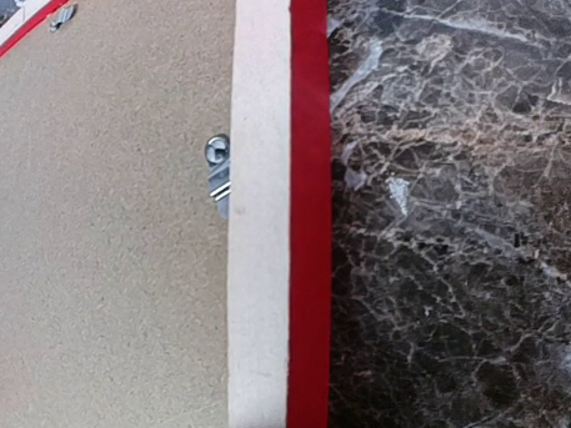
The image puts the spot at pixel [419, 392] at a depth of 8.7cm.
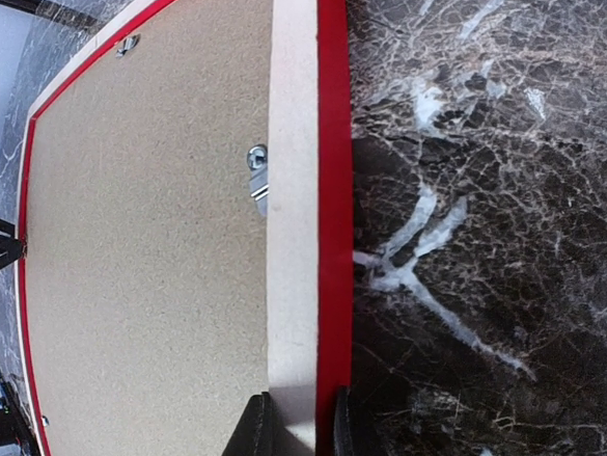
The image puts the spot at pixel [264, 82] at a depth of 10.7cm.
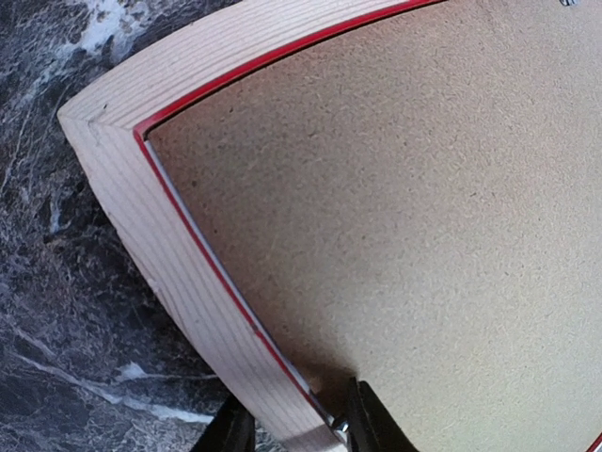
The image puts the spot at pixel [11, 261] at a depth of 7.7cm.
